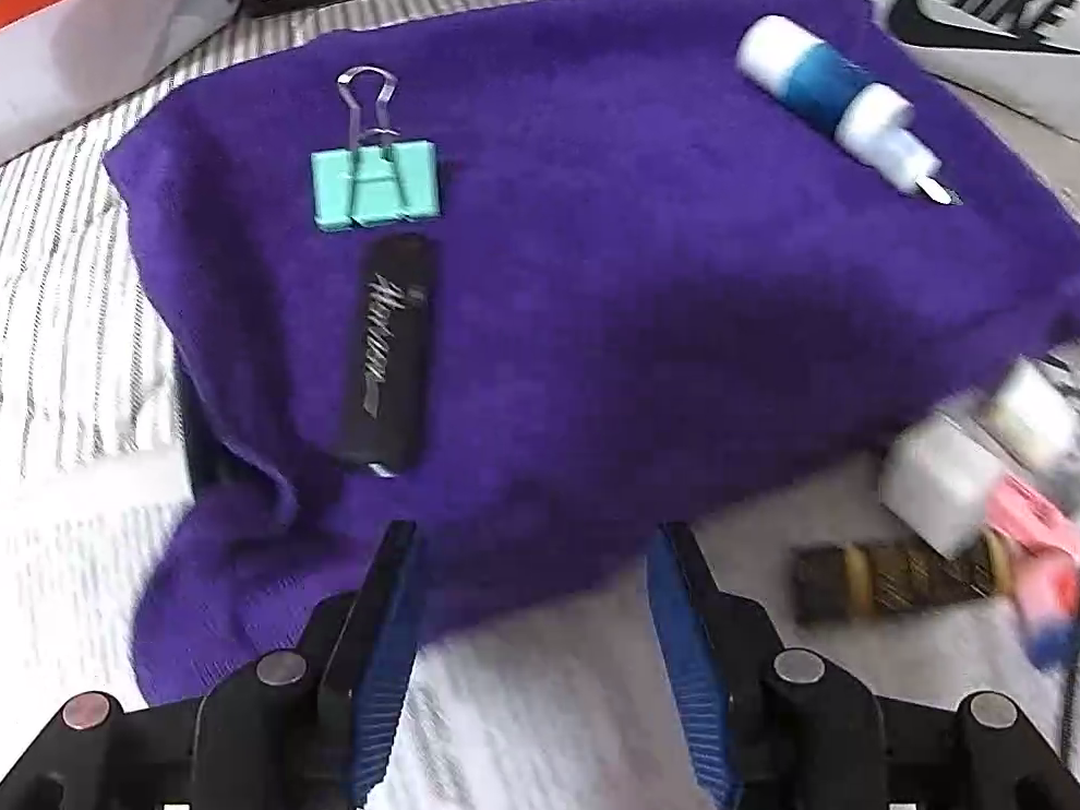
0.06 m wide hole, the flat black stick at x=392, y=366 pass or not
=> yes
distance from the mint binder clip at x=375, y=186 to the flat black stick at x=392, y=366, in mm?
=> 73
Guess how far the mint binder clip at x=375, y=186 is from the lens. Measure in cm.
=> 21.9
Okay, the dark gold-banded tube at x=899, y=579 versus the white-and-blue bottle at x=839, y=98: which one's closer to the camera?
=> dark gold-banded tube
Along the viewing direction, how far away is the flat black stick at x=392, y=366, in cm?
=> 18.4
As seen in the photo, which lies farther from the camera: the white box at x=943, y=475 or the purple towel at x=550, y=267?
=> purple towel
